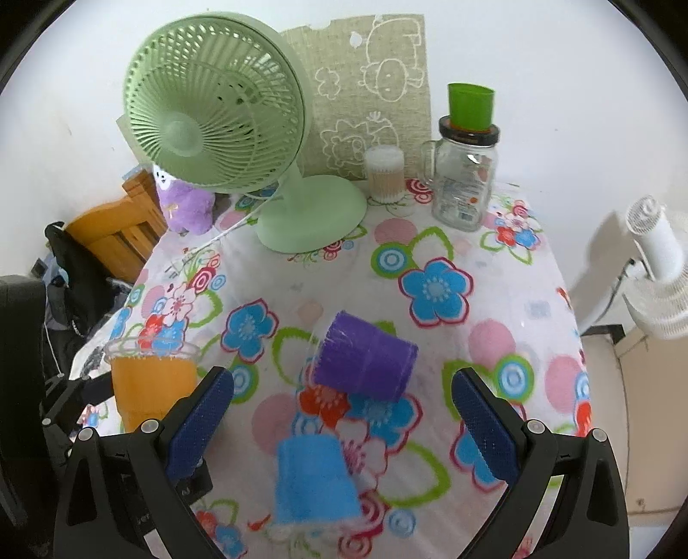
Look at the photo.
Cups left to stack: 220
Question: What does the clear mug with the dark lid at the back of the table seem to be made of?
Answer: It seems to be made of clear glass.

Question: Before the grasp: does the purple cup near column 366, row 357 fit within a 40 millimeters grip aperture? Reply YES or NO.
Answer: NO

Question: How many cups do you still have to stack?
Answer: I still have 220 cups left to stack.

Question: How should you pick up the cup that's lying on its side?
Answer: Grip it gently around its sides.

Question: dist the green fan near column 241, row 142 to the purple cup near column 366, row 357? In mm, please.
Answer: Approx. 204 millimeters

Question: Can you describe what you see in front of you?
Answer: I see a table with a bright floral cover holding several colourful cups, a desk fan and a clear lidded jar, with my gripper's fingers reaching in from the bottom.

